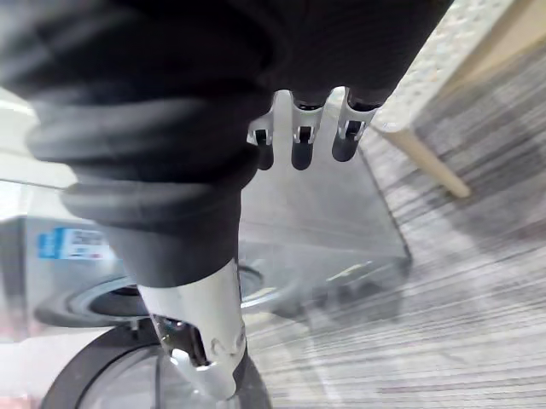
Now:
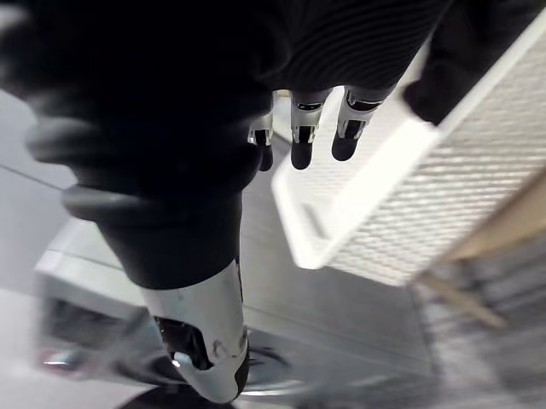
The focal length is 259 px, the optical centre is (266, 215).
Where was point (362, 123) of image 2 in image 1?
on the gripper
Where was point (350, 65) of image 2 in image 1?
on the gripper
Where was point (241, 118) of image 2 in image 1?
on the gripper
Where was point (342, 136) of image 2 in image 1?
on the gripper
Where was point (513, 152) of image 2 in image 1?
out of view
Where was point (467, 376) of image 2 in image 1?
[442, 250]
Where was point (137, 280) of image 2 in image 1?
on the gripper
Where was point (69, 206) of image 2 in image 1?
on the gripper
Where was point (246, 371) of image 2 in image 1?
on the gripper
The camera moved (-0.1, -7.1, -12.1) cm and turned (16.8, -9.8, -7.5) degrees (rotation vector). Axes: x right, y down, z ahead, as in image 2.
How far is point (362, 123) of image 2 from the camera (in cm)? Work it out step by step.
Match in image 1: it moves with the camera, so can't triangulate
Depth ≈ 14.3 cm
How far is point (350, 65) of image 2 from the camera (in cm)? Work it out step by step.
Match in image 1: it moves with the camera, so can't triangulate
Depth ≈ 7.6 cm
